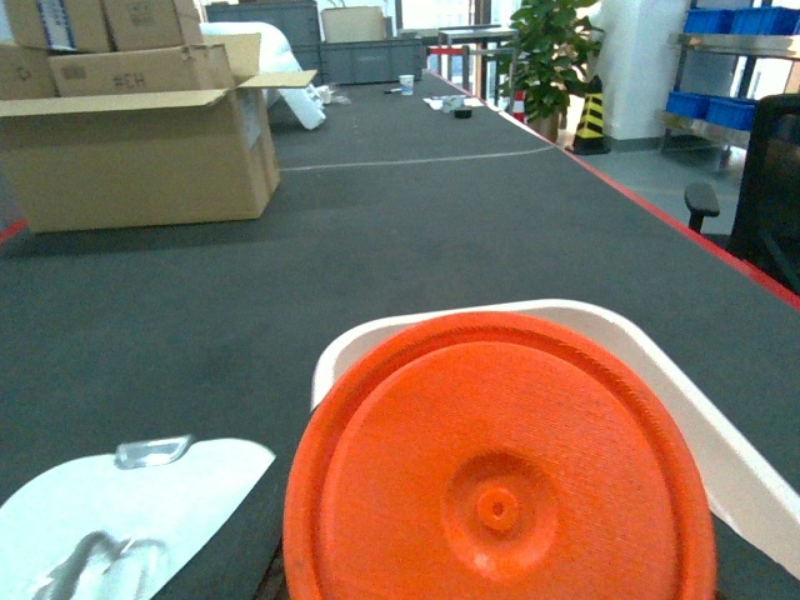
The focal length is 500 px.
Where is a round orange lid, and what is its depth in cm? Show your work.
Location: (488, 459)
Endpoints: (296, 456), (690, 456)
Size in pixels = 690 - 296 = 394 px
Actual size ~ 5.0 cm
Distance = focal length * actual size / size in pixels = 500 * 5.0 / 394 = 6.3 cm
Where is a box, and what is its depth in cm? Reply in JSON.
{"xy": [184, 68], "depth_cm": 88.0}
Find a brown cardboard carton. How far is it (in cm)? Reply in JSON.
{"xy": [26, 78], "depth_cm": 89.9}
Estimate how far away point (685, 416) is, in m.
0.301
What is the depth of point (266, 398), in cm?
54.6
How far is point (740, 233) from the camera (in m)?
1.297
